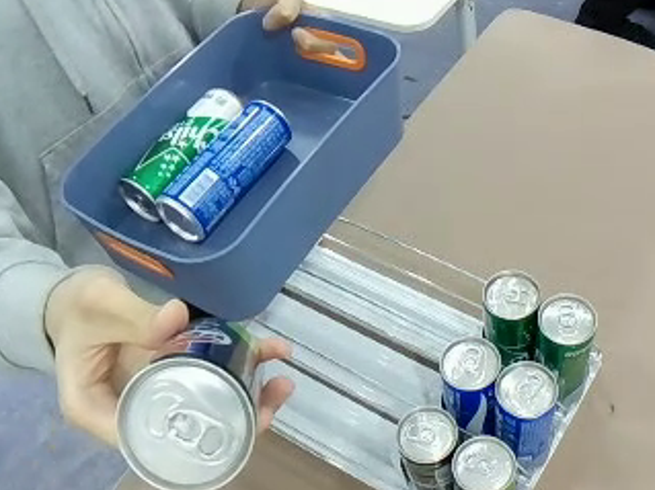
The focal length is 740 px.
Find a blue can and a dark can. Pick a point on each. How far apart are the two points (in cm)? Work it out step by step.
Blue can: at (245, 150), depth ≈ 59.8 cm
Dark can: at (483, 460), depth ≈ 58.8 cm
Difference across the image ≈ 32.5 cm
Depth difference = 59.8 - 58.8 = 1.0 cm
Total distance = √(difference across the image² + depth difference²) = √(32.5² + 1.0²) = 32.5 cm
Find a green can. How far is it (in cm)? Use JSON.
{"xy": [218, 109], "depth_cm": 61.8}
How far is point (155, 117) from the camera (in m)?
0.603
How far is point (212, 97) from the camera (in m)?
0.625
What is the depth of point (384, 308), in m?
0.810
